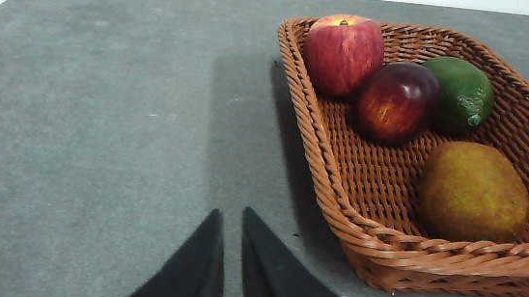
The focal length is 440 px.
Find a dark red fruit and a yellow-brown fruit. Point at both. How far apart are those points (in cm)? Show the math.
Dark red fruit: at (397, 101), depth ≈ 32.0 cm
Yellow-brown fruit: at (472, 191), depth ≈ 24.6 cm
Difference in the image plane ≈ 5.5 cm
Depth difference = 32.0 - 24.6 = 7.4 cm
Total distance = √(difference in the image plane² + depth difference²) = √(5.5² + 7.4²) = 9.2 cm
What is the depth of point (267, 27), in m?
0.569
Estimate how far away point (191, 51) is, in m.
0.483
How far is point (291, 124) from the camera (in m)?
0.378
